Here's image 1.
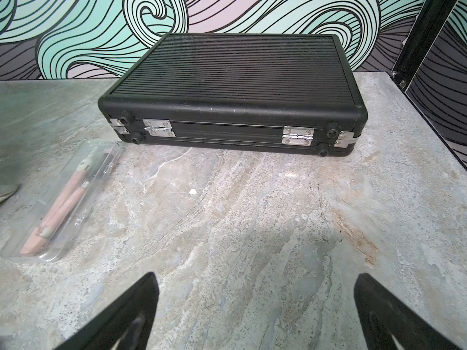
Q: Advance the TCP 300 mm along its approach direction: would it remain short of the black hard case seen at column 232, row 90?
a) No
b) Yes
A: a) No
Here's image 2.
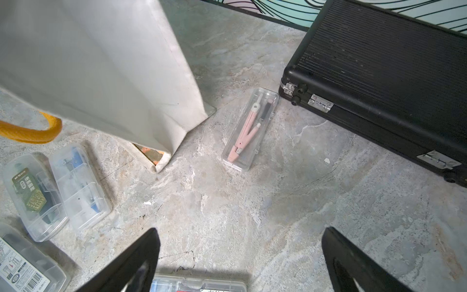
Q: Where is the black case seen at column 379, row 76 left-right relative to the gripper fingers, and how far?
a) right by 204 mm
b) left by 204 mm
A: a) right by 204 mm
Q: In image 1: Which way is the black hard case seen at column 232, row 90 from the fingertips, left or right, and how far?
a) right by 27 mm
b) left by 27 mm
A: b) left by 27 mm
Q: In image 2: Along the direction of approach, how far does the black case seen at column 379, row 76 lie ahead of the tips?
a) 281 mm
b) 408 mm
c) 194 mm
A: c) 194 mm
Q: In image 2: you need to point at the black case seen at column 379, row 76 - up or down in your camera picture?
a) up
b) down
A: a) up
